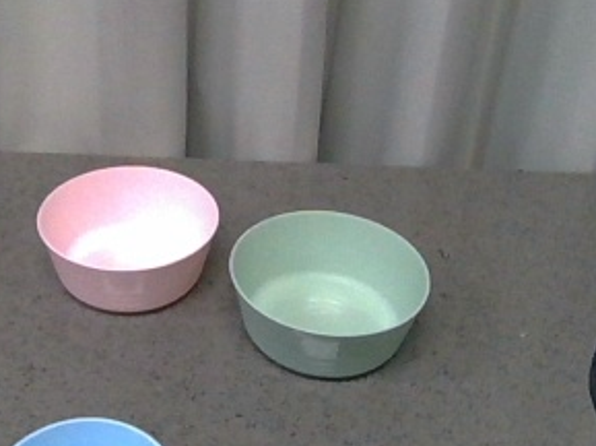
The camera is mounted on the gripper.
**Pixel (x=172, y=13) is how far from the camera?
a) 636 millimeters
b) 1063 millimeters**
a

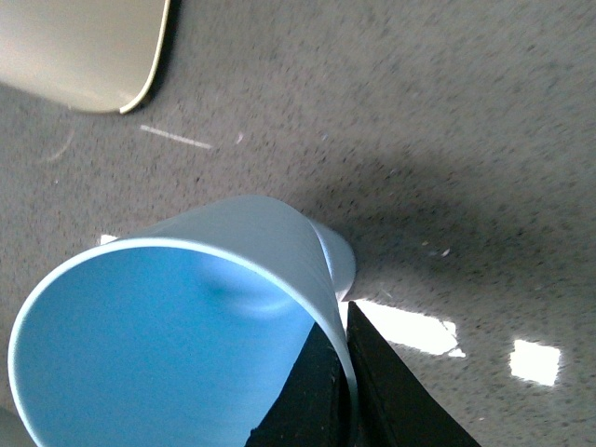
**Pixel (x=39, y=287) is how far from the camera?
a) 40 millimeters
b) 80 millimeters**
b

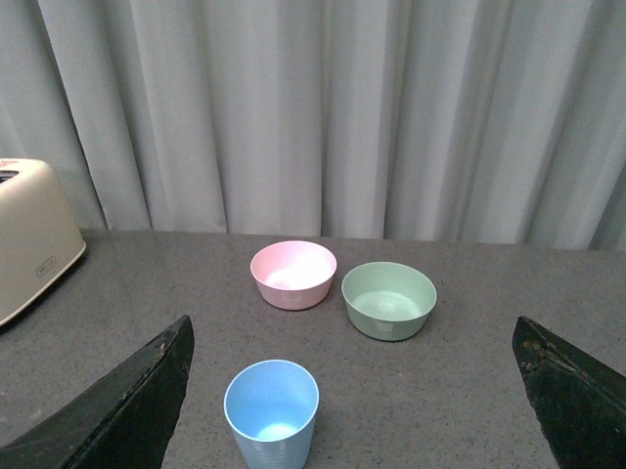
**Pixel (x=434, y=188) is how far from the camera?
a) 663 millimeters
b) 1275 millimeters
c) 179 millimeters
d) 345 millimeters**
a

